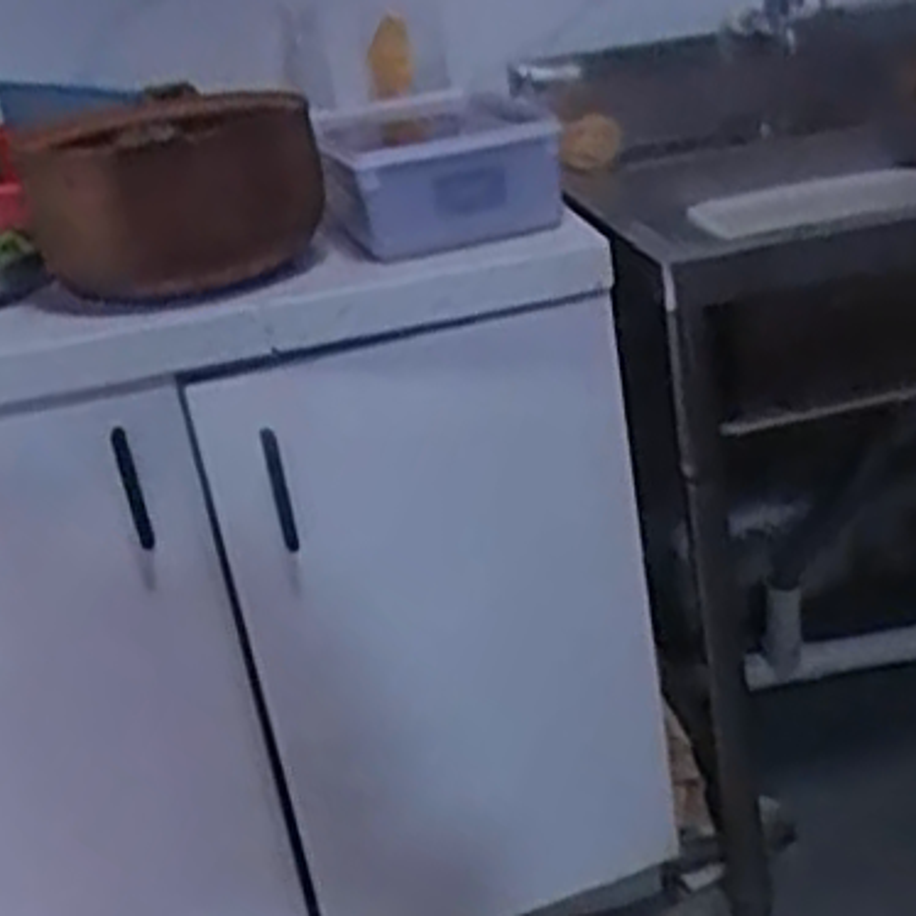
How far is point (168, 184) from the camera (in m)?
1.065
